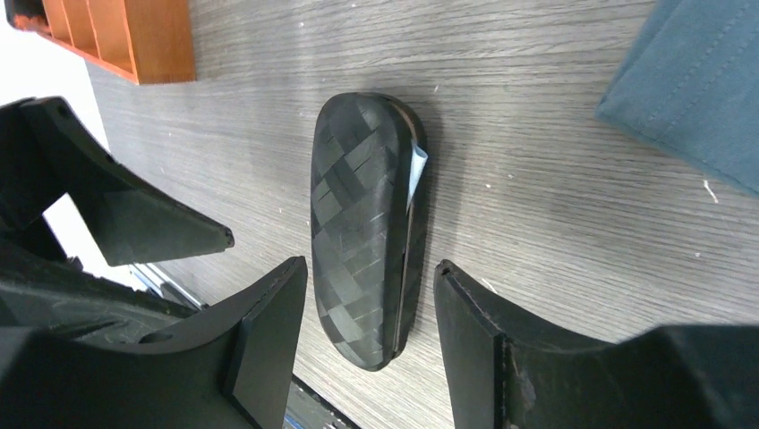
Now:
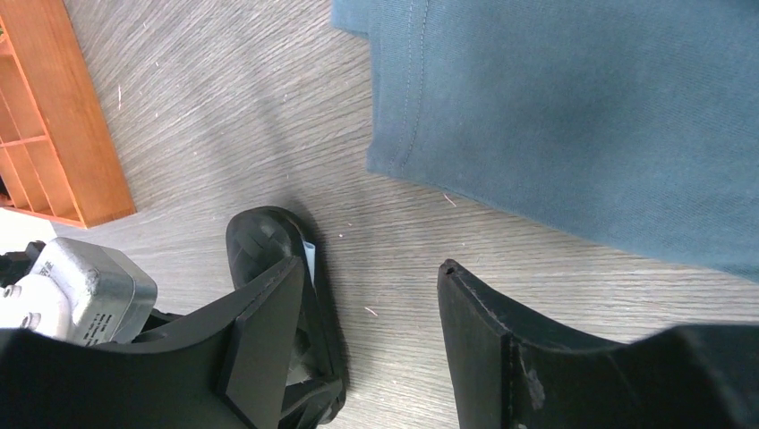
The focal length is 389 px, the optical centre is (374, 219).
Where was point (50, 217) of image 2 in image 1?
[94, 59]
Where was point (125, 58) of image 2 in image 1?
out of view
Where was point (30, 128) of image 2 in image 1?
out of view
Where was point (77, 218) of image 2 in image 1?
[129, 69]
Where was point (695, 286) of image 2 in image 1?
out of view
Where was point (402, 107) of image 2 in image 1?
[714, 32]
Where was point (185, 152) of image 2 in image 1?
[287, 20]
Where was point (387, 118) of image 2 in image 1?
[670, 44]
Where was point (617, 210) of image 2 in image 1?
out of view
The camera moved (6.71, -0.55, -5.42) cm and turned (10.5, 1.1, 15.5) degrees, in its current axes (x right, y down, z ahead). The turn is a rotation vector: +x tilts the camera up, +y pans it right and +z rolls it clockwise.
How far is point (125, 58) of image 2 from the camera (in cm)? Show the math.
Same point in image 1: out of view, so can't triangulate
Depth ~ 31.1 cm
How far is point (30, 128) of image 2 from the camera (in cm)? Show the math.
Same point in image 1: out of view, so can't triangulate
Depth ~ 38.4 cm
